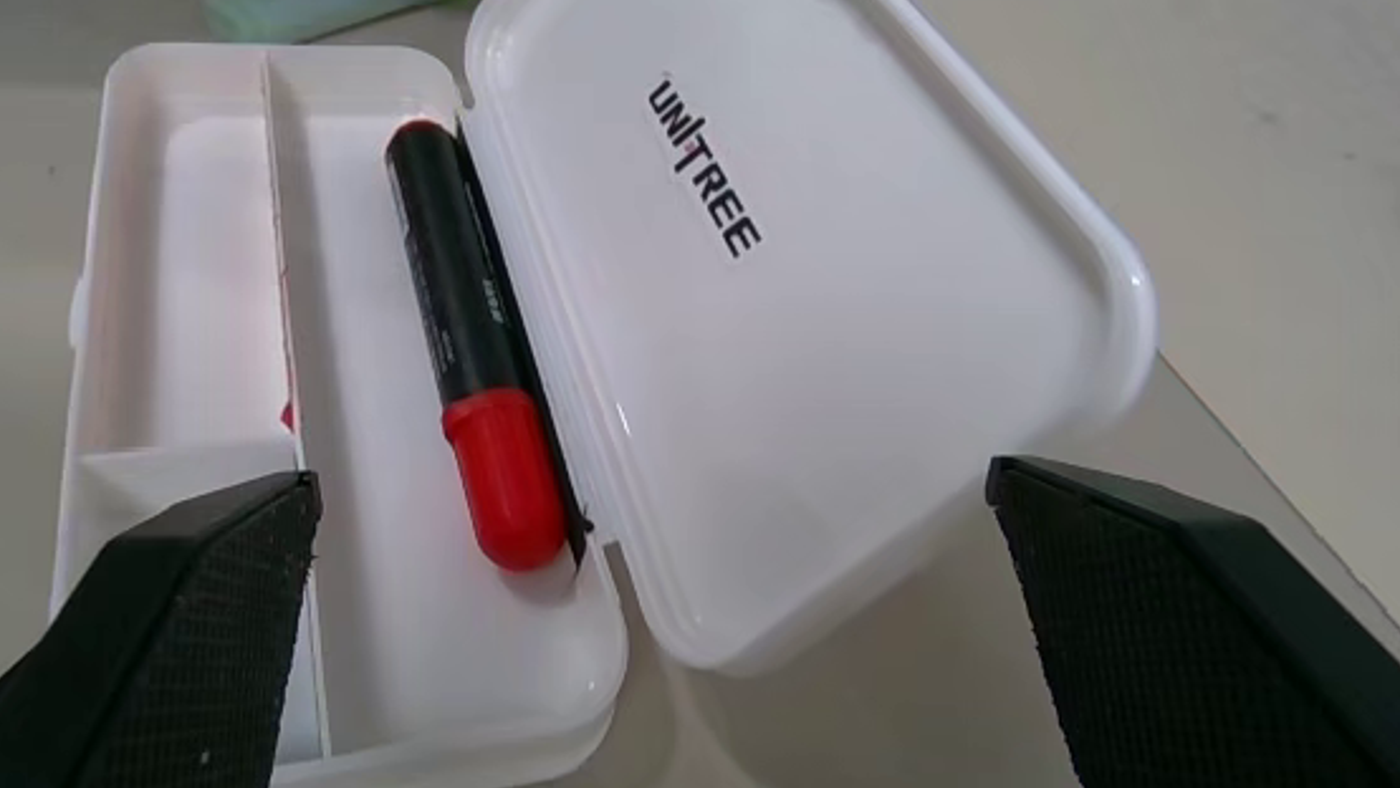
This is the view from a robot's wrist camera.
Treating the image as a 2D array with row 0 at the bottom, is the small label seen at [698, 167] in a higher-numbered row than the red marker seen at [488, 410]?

yes

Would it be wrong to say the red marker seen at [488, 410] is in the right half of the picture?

yes

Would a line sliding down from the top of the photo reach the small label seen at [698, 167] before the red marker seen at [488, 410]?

yes

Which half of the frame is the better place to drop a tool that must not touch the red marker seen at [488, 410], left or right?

right

